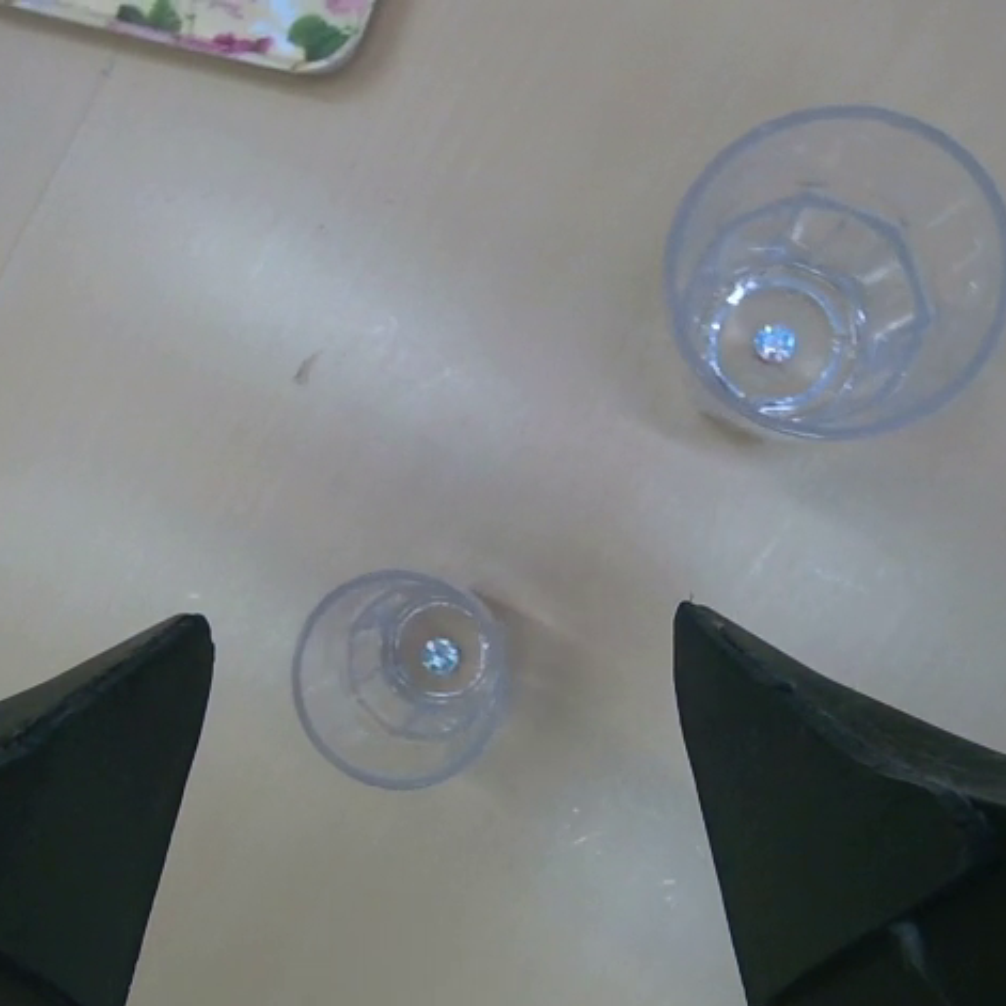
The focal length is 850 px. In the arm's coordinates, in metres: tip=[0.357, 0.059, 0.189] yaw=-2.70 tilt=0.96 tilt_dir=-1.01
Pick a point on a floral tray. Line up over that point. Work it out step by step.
Floral tray: pixel (306, 37)
Spot straight below the gripper: (535, 602)
Gap right in the image ≈ -0.082 m
Gap up in the image ≈ 0.218 m
Image right, in the arm's axes = (cos(yaw), sin(yaw)) = (cos(-2.70), sin(-2.70)) = (-0.904, -0.427)
Image up, in the arm's axes = (-sin(yaw), cos(yaw)) = (0.427, -0.904)
Move = gap right × image right + gap up × image up = -0.082 × (-0.904, -0.427) + 0.218 × (0.427, -0.904) = (0.167, -0.162) m
Target = tip + move = (0.357, 0.059) + (0.167, -0.162) = (0.524, -0.103) m
Length of the move = √(0.167² + (-0.162)²) = 0.233 m
Lined up before moving (within 0.02 m)? 0.233 ≥ 0.02, so no
